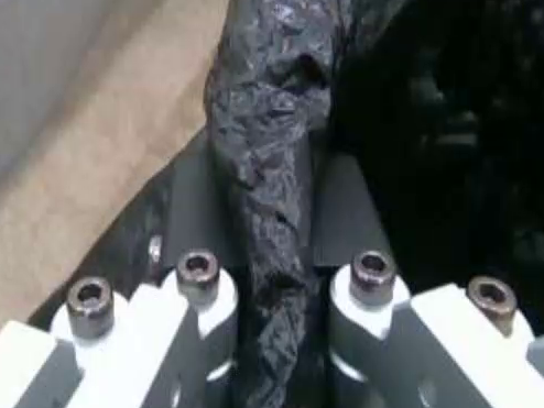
depth from camera for pixel (x=470, y=50)
Roughly is fine.
That's 19cm.
Tell me how far into the scene pixel (x=15, y=304) sits, measured from the camera. Roughly is fine.
Roughly 50cm.
How far is pixel (x=374, y=25) from where the picture was taken? Roughly is fine.
About 16cm.
Between pixel (x=21, y=182) and pixel (x=338, y=204), which is nearer the lens?
Pixel (x=338, y=204), I think.
Depth-wise, pixel (x=41, y=69) or pixel (x=104, y=21): which comes first?
Looks like pixel (x=41, y=69).
